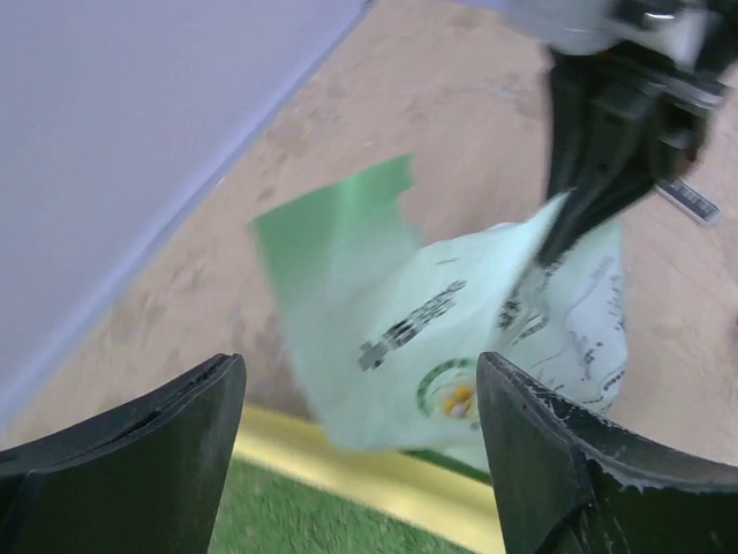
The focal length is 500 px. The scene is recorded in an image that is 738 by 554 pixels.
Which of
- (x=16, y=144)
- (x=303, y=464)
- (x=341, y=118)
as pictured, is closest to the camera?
(x=303, y=464)

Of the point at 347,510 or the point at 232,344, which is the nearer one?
the point at 347,510

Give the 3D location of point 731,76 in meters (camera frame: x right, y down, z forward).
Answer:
(0.406, -0.224, 0.539)

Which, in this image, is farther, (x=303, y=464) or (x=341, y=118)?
(x=341, y=118)

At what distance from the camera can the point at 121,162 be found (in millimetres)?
530

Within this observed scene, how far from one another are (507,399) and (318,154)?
0.530 meters

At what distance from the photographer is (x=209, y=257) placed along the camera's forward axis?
0.553 metres

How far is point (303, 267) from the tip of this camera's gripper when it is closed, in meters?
0.080

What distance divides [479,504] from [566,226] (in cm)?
16.4

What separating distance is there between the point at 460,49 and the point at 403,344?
1.757ft

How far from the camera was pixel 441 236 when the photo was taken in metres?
0.506

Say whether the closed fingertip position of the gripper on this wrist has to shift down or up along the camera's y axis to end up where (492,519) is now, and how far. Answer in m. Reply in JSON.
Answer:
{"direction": "down", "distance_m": 0.107}

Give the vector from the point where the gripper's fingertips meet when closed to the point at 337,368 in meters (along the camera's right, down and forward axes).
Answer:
(-0.011, 0.016, 0.081)

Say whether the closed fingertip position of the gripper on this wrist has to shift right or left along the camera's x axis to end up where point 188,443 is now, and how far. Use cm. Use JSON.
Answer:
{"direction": "left", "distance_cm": 3.5}

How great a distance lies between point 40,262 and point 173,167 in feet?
0.568

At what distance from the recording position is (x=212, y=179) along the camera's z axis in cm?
61.8

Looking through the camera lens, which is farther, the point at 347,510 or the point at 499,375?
the point at 347,510

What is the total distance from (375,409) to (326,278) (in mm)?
66

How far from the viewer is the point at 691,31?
20.2cm

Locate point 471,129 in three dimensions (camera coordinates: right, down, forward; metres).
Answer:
(0.119, -0.171, 0.574)

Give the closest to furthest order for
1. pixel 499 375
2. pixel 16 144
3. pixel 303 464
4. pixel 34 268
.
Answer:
pixel 499 375 → pixel 303 464 → pixel 16 144 → pixel 34 268

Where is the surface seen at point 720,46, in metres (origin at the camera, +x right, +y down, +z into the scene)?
(0.159, -0.104, 0.218)

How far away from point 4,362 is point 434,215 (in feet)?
1.508

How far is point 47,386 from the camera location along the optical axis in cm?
50.9

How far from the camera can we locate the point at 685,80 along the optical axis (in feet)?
0.654

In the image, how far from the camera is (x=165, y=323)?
518mm

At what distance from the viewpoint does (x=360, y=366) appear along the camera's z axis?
0.240m
